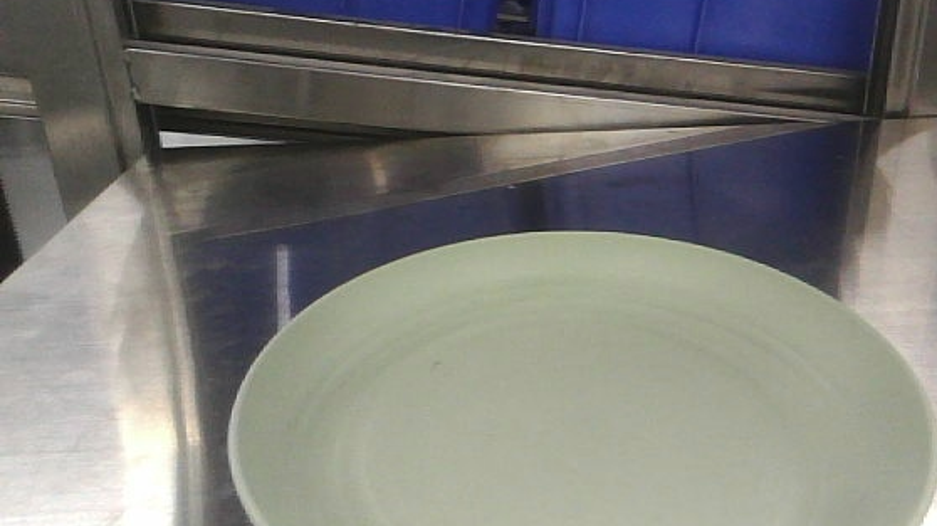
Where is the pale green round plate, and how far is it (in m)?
(531, 437), 0.286 m
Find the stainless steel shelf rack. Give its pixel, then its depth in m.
(277, 150), 0.668 m
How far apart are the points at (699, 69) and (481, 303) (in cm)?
38.1
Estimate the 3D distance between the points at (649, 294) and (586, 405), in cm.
8.2
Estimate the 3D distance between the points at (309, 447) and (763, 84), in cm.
52.2
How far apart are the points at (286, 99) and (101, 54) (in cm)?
12.6
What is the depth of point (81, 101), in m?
0.58
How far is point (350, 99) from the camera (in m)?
0.61
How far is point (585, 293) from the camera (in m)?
0.38
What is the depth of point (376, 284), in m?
0.35
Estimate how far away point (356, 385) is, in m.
0.32
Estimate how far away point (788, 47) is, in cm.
70.6
